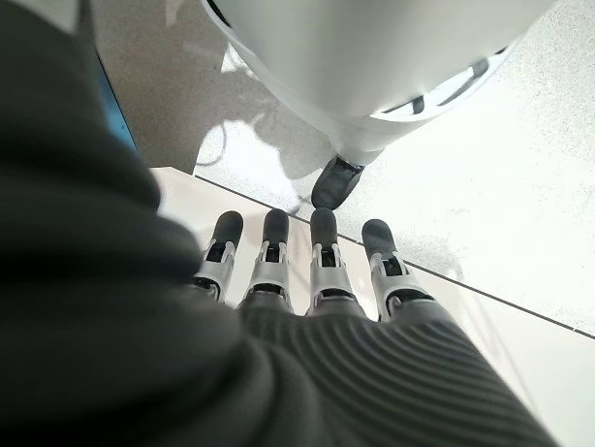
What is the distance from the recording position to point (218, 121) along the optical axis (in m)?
0.61

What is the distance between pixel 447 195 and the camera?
1.803 feet

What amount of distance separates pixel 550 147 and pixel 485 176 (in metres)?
0.10

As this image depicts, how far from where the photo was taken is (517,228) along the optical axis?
545 millimetres

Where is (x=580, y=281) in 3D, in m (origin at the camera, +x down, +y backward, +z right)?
(0.092, -0.546, 0.459)

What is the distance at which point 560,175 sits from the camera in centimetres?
51.2

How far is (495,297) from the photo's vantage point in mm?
573

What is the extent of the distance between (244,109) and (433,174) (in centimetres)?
37.3

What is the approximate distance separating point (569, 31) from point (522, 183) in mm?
223

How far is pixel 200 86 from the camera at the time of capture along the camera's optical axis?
1.984 feet

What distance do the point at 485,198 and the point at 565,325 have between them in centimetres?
24.5

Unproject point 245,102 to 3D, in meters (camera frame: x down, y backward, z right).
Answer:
(-0.244, -0.593, -0.104)

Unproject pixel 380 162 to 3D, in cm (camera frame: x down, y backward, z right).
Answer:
(-11.1, -55.4, 14.8)

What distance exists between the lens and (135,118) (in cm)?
64.9

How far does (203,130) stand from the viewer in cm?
62.5

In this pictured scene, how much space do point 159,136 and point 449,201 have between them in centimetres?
59.3

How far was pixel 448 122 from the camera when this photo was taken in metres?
0.51

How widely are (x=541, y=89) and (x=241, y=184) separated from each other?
1.700 feet
